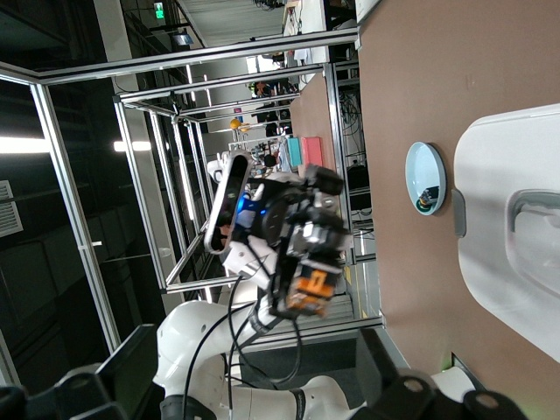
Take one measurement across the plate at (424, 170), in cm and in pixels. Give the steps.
True span: about 17.7 cm
Opposite edges: (425, 143), (425, 214)
Span in pixels = 214 - 143 = 71 px
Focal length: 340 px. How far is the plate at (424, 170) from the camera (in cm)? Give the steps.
Distance from the camera = focal length * true span / span in pixels = 340 * 17.7 / 71 = 84.8 cm
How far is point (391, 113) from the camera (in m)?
1.027
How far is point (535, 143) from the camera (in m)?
0.302
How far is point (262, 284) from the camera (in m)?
0.418
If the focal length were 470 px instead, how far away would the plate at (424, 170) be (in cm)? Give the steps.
Distance from the camera = focal length * true span / span in pixels = 470 * 17.7 / 71 = 117.2 cm
